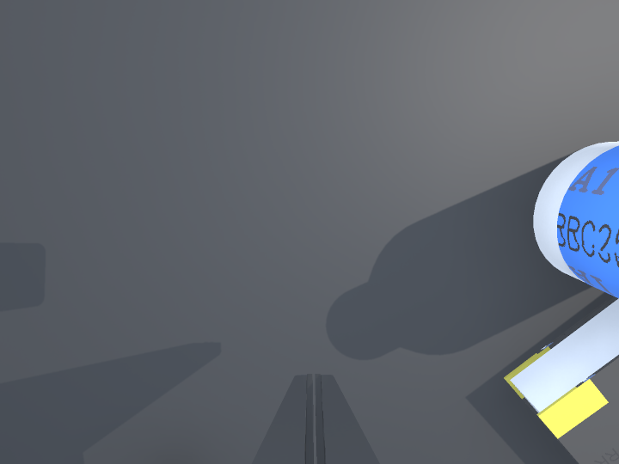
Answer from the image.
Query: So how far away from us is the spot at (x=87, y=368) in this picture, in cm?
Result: 16.9 cm.
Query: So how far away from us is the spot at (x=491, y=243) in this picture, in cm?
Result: 16.3 cm.
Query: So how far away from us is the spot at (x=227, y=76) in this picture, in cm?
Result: 14.6 cm.
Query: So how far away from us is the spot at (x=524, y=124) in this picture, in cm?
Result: 15.3 cm.
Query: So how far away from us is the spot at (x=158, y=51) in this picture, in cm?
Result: 14.4 cm.
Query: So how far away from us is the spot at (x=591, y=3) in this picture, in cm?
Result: 14.5 cm.
